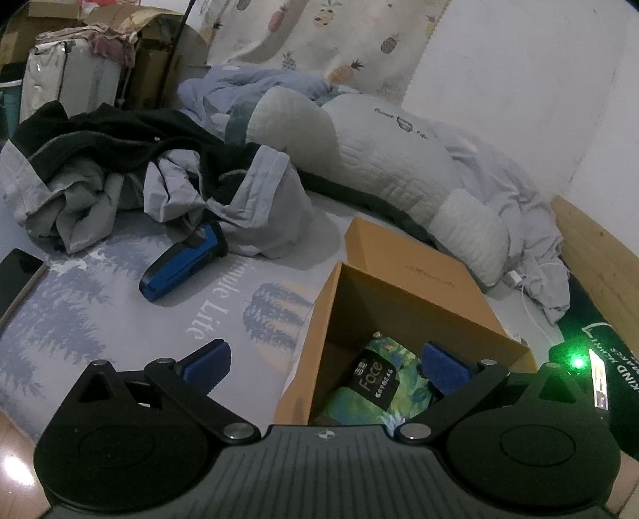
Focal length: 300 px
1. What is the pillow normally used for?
It is normally used to support the head while resting or sleeping.
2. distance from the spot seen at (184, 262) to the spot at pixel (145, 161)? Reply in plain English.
Looks like 21cm.
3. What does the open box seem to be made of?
It seems to be made of brown cardboard.
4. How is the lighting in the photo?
Fairly bright, with soft indoor light.
